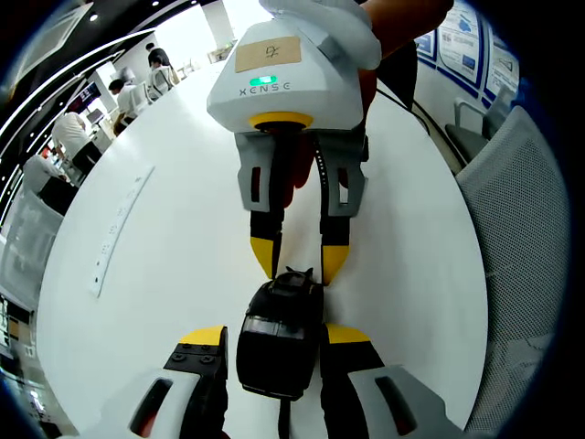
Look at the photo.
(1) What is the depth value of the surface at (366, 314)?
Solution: 15.1 centimetres
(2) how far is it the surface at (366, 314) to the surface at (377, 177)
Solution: 16.4 centimetres
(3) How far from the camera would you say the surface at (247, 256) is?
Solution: 20.2 centimetres
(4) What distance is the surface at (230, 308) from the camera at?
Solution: 17.8 centimetres
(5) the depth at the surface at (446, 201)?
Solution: 18.1 centimetres
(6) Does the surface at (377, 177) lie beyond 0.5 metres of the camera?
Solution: No
